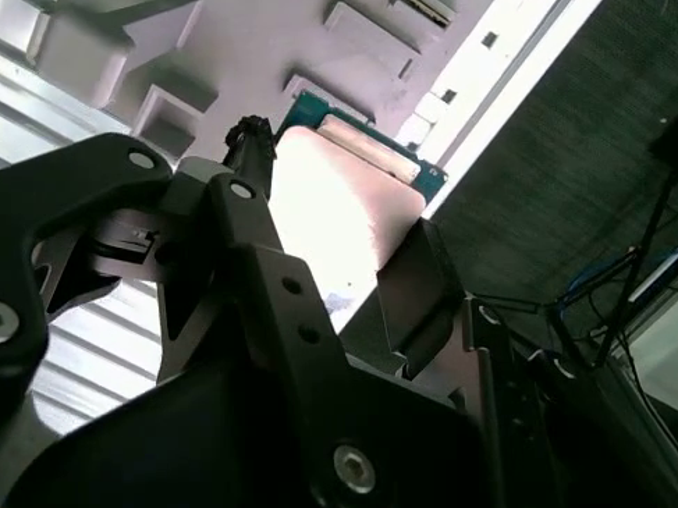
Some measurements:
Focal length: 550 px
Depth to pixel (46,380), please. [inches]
18.3

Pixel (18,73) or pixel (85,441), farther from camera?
pixel (18,73)

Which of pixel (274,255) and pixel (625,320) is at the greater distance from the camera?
pixel (625,320)

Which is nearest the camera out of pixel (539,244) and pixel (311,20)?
pixel (311,20)

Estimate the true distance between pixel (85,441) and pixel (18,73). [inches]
14.1

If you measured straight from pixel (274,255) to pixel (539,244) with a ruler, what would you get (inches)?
51.6

